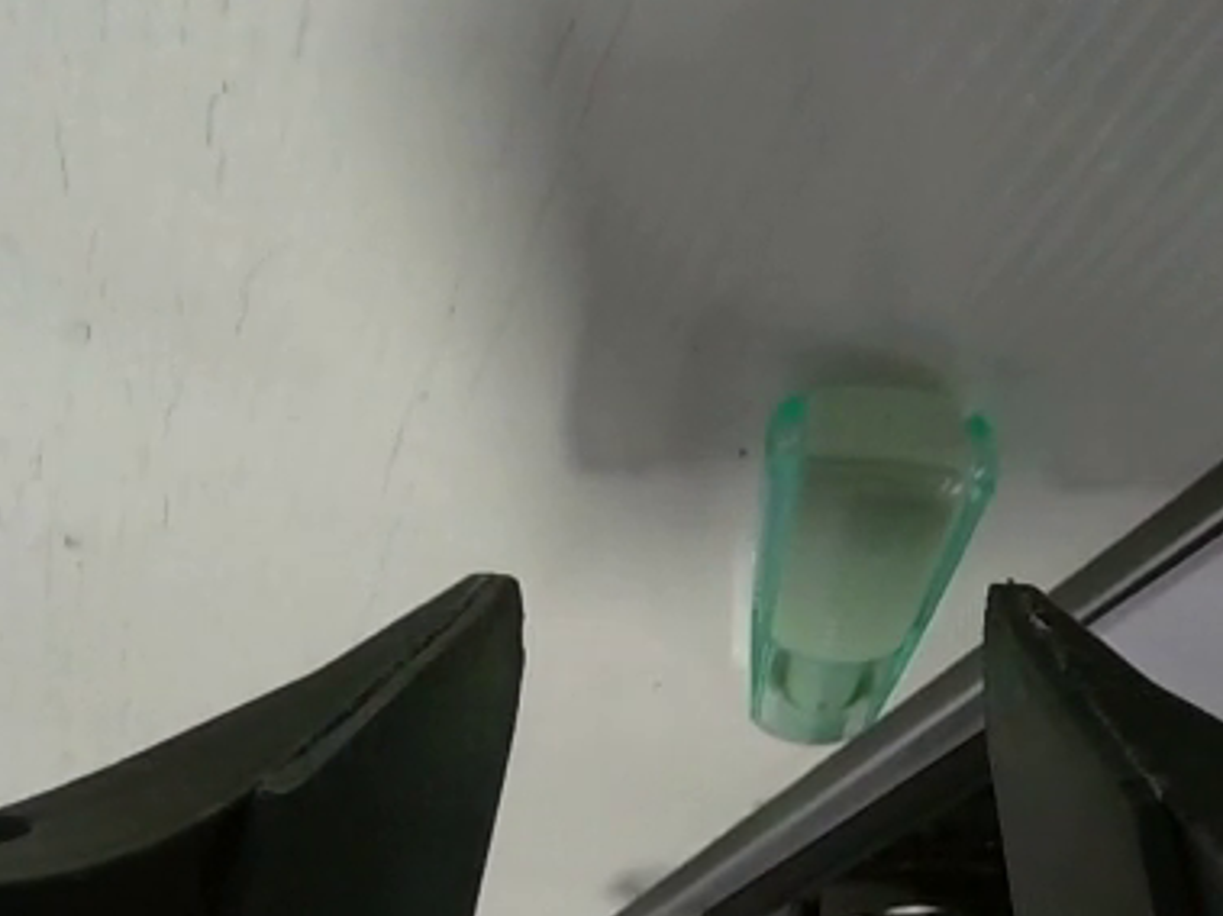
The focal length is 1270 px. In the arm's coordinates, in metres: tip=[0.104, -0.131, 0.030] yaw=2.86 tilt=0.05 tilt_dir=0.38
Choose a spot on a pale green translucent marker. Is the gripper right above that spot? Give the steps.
Pale green translucent marker: pixel (866, 556)
Where the gripper would land: (755, 497)
Error right in the image ≈ 0.014 m
Error up in the image ≈ -0.006 m
Image right, in the arm's axes = (cos(yaw), sin(yaw)) = (cos(2.86), sin(2.86)) = (-0.961, 0.278)
Image up, in the arm's axes = (-sin(yaw), cos(yaw)) = (-0.278, -0.961)
Move = error right · image right + error up · image up = 0.014 · (-0.961, 0.278) + (-0.006) · (-0.278, -0.961) = (-0.012, 0.010) m
New position = tip + move = (0.104, -0.131) + (-0.012, 0.010) = (0.092, -0.121) m
Length of the move = √((-0.012)² + 0.010²) = 0.016 m
Lined up (within 0.02 m)? 0.016 < 0.02, so yes
